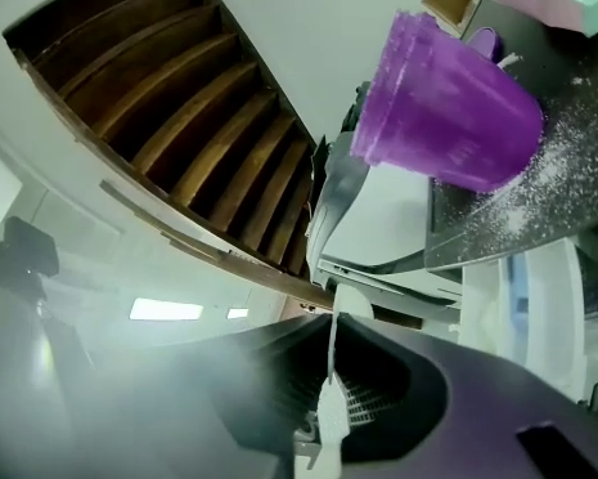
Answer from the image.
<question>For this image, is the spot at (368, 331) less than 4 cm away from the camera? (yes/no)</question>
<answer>No.</answer>
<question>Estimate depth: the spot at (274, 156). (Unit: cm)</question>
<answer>148.1 cm.</answer>
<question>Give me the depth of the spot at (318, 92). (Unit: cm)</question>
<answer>127.0 cm.</answer>
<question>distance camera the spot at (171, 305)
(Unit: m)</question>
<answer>1.861 m.</answer>
